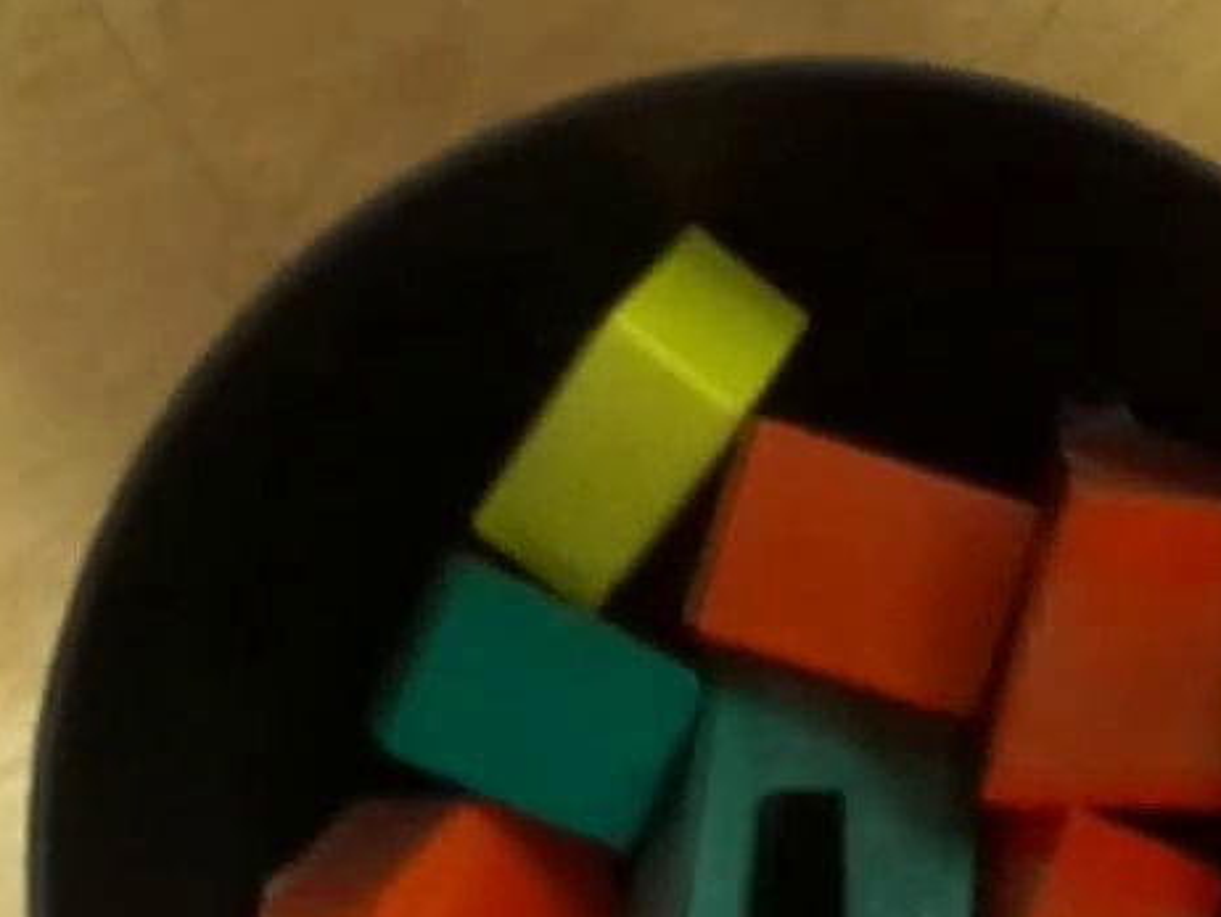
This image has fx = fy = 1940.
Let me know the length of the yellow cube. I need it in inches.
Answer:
It comes to about 1.7 inches.
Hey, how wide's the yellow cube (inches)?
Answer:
About 0.8 inches, judging by the image.
